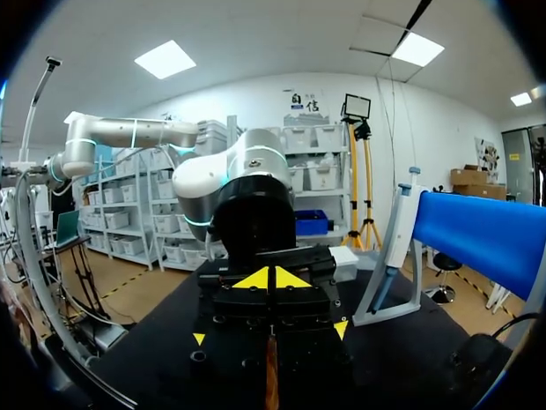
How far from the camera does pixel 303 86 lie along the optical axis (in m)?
2.152

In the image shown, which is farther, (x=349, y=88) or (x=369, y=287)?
(x=349, y=88)

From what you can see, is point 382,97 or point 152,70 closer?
point 152,70

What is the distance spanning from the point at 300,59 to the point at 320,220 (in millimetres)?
2000

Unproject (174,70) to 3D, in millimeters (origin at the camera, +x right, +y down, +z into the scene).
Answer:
(-1246, -1695, 1641)

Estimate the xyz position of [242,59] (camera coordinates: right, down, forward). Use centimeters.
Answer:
(-37.9, -179.7, 176.5)

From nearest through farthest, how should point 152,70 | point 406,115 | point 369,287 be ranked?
point 369,287 < point 152,70 < point 406,115

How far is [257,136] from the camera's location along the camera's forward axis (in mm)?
315

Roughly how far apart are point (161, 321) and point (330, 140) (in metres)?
1.851

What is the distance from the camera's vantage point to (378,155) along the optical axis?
83.91 inches

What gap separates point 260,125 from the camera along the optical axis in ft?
7.448

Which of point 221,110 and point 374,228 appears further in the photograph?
point 221,110

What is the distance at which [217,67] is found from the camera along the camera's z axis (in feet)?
6.103

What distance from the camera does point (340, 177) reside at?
211.5 cm

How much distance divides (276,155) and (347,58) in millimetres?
2473

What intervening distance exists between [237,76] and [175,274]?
2.824 m

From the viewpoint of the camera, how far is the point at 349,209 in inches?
84.46

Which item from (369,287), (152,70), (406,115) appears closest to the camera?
(369,287)

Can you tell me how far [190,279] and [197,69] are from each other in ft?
8.169

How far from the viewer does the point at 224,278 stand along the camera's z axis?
0.537 ft

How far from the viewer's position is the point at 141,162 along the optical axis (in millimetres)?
2034

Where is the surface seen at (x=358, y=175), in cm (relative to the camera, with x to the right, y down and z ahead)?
(108.2, -37.4, 214.8)

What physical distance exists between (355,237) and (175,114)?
2.990 m
